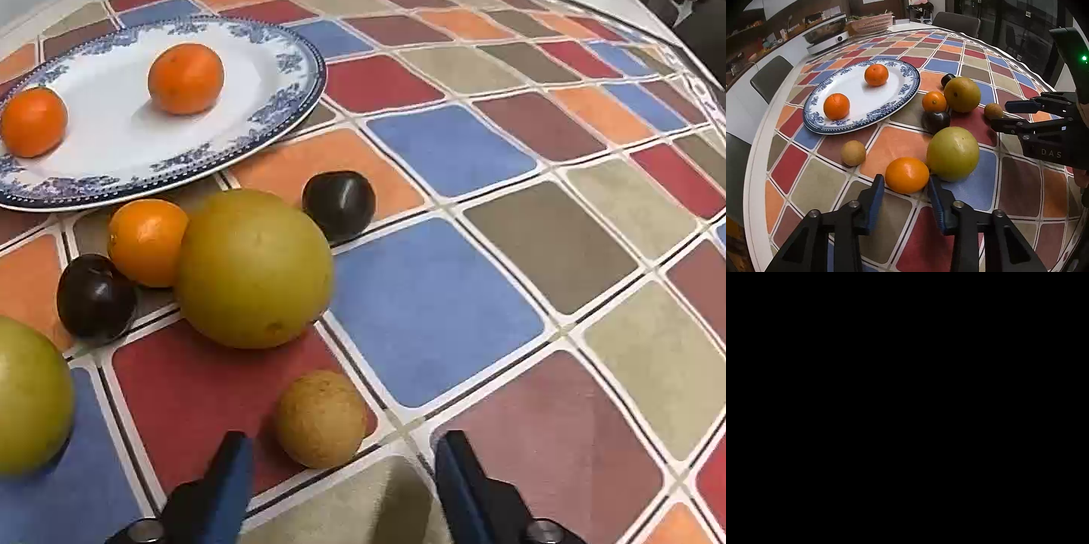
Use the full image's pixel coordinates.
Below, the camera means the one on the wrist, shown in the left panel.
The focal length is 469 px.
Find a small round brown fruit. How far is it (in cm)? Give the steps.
Pixel: (321, 418)
Edge pixels: (292, 382), (347, 461)
Size in pixels = √((347 - 292)² + (461 - 382)²) = 96 px
True size ≈ 2.6 cm
Depth = focal length × true size / size in pixels = 469 × 2.6 / 96 = 12.7 cm
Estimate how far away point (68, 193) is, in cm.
17.1
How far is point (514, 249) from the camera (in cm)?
18.6
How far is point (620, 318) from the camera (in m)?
0.170
